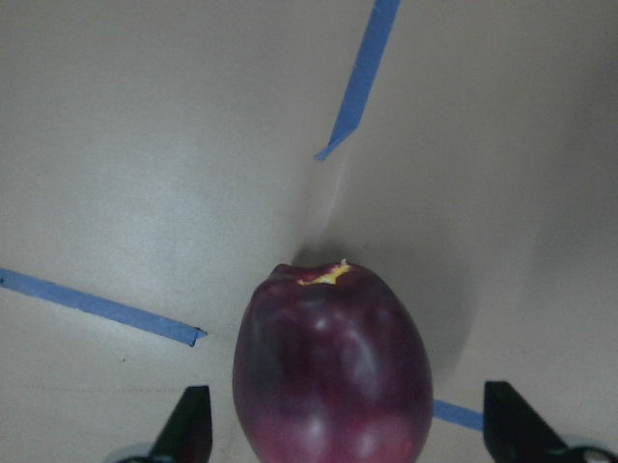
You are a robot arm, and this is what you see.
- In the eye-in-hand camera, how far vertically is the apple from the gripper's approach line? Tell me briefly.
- Shift 0.4 inches up to line up.
